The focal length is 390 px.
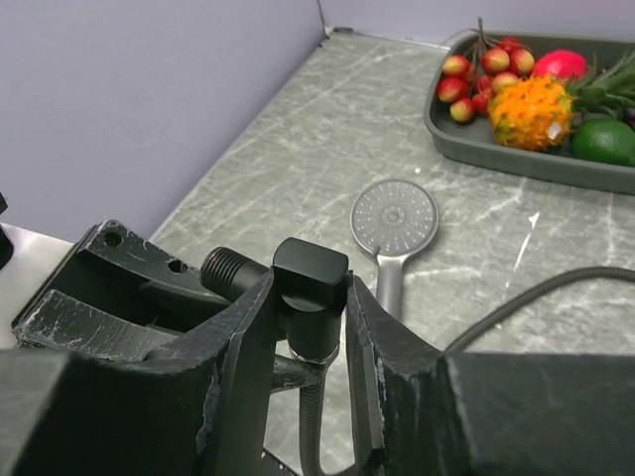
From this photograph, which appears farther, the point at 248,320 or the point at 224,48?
the point at 224,48

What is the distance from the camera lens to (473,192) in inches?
22.04

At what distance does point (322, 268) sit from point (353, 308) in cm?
2.8

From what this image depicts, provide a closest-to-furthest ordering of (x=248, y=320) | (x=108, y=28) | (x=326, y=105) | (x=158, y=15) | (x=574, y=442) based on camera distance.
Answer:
(x=574, y=442) → (x=248, y=320) → (x=108, y=28) → (x=158, y=15) → (x=326, y=105)

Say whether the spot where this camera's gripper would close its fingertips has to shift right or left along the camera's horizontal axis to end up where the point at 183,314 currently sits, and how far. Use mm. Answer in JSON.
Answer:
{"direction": "left", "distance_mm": 65}

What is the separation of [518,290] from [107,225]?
1.487 feet

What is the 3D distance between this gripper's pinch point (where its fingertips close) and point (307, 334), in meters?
0.020

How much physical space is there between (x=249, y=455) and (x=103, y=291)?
14.3 centimetres

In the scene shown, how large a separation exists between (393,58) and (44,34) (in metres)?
0.562

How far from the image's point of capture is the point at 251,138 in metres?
0.715

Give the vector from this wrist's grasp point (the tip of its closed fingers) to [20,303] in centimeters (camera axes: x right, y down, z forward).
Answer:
(-13.0, 1.2, 2.2)

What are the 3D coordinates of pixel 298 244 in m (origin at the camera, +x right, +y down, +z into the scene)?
(-0.010, 0.003, 0.143)

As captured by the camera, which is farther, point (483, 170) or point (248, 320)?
point (483, 170)

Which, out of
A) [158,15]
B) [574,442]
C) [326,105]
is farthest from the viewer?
[326,105]

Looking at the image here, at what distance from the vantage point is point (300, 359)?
171 mm

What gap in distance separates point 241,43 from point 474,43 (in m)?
0.399

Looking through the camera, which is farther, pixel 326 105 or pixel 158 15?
pixel 326 105

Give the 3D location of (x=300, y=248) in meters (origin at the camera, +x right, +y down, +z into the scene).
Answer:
(-0.009, 0.004, 0.142)

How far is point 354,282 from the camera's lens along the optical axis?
133 millimetres

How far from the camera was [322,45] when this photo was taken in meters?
0.822

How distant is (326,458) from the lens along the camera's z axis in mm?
420

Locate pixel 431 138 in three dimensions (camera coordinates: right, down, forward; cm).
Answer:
(17.1, -15.8, 62.9)

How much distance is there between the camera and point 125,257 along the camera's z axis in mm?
187

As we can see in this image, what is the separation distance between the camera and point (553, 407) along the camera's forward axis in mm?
31

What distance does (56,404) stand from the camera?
31 millimetres

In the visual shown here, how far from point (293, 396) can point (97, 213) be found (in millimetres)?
394

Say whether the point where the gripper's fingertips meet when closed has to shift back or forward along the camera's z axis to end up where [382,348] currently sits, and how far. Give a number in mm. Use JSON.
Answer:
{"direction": "back", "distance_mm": 69}
